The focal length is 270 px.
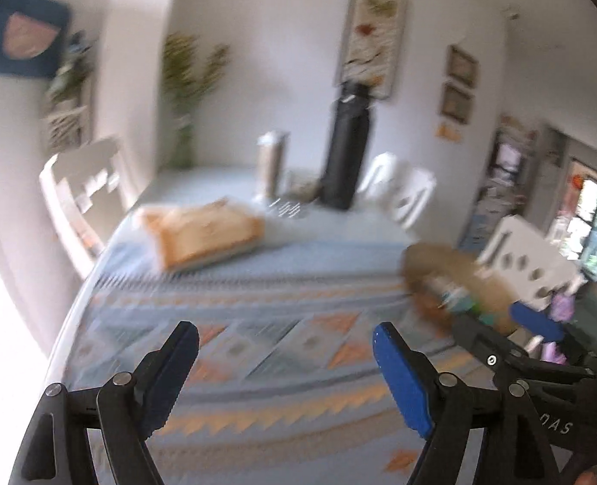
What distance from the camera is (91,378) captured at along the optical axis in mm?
200

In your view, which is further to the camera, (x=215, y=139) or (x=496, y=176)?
(x=496, y=176)

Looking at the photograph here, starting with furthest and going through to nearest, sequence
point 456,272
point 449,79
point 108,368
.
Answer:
point 449,79 → point 456,272 → point 108,368

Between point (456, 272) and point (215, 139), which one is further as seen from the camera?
point (215, 139)

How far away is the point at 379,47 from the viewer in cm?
91.3

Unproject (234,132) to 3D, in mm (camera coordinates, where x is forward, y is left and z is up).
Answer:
(976, 248, 443)

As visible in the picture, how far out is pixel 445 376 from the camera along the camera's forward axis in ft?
0.23

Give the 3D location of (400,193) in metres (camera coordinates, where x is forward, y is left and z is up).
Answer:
(0.953, -0.391, 0.188)

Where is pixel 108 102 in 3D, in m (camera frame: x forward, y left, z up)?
(0.633, 0.627, 0.485)

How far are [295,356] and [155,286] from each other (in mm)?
234

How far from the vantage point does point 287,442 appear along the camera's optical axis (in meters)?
0.21

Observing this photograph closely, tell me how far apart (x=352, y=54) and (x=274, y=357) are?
3.804ft

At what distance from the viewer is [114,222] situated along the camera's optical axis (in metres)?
0.66

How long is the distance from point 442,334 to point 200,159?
1.00m

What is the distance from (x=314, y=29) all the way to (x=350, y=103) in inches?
21.37

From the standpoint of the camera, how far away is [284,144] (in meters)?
0.68

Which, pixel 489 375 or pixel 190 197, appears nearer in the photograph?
pixel 489 375

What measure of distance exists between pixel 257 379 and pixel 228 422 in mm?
64

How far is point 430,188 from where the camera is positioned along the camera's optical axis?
2.679ft

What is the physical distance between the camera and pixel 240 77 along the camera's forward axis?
86.7cm

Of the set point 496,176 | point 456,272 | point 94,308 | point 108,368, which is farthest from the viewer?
point 496,176

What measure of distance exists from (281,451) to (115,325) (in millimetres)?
256

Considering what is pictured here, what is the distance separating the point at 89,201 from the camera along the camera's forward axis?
0.54 metres
